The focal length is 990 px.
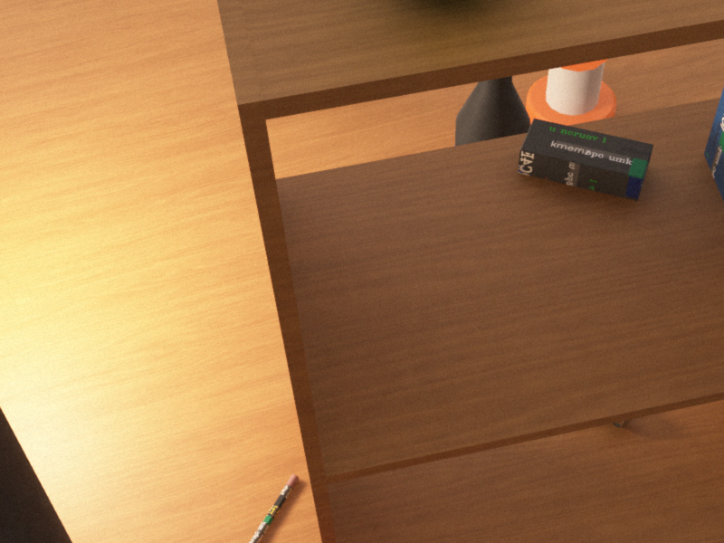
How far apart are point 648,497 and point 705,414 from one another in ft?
0.374

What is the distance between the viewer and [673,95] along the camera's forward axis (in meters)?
1.299

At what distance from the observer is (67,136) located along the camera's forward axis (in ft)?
4.295

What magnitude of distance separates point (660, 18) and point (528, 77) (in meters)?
0.951

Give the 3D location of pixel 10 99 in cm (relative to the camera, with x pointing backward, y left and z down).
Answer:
(-136.3, 48.2, -23.6)

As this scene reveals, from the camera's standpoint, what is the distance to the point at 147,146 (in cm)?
128.9

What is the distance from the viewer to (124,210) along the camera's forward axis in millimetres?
1218

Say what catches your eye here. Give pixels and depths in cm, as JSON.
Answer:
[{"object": "box", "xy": [585, 158], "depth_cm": 75.2}]

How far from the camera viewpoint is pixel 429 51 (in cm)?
39.9

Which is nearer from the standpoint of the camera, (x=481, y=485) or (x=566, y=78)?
(x=481, y=485)

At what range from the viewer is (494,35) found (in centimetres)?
40.3

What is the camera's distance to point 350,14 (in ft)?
1.367

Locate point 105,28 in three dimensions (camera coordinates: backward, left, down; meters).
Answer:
(-1.454, 0.375, -0.355)

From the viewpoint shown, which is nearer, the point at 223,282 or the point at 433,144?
the point at 223,282

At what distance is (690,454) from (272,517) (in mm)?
405

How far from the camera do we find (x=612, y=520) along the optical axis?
92.0 cm

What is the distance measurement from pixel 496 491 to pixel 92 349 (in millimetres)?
462

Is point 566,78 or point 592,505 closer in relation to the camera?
point 592,505
